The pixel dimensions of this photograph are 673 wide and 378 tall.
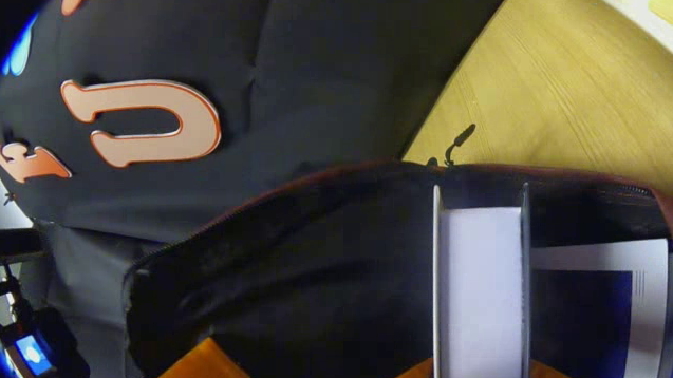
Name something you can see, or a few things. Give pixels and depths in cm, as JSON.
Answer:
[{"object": "book", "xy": [479, 288], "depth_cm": 10.8}]

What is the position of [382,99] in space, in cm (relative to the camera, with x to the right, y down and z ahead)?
(6.8, -16.7, 54.5)

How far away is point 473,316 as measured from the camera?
0.105 m

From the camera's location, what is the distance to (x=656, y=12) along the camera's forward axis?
0.142 meters

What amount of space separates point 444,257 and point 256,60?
1.440 ft

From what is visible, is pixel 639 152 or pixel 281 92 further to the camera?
pixel 281 92

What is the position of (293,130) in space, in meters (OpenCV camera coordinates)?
(-0.082, -0.117, 0.603)

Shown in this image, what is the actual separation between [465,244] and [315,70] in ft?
1.420

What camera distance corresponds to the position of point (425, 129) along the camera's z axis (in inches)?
23.80

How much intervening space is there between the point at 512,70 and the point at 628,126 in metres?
0.204

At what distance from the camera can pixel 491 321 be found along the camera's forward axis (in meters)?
0.102

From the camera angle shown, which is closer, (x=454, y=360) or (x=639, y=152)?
(x=454, y=360)

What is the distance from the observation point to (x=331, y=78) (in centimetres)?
49.7

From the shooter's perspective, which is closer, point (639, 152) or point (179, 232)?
point (639, 152)

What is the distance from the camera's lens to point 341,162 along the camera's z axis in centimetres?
71.2

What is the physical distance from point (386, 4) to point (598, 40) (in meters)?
0.267

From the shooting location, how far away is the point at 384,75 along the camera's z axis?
0.498 m

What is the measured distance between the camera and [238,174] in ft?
2.413
